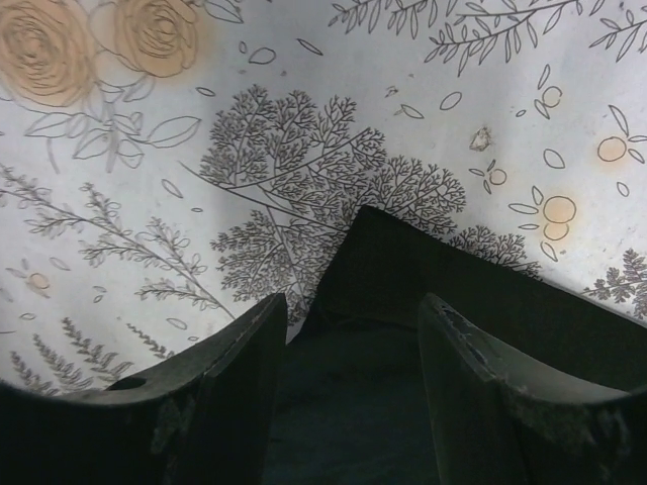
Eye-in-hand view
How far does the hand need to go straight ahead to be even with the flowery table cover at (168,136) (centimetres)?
4.1
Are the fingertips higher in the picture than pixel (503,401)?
yes
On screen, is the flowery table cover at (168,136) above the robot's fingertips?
yes
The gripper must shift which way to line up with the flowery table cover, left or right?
left
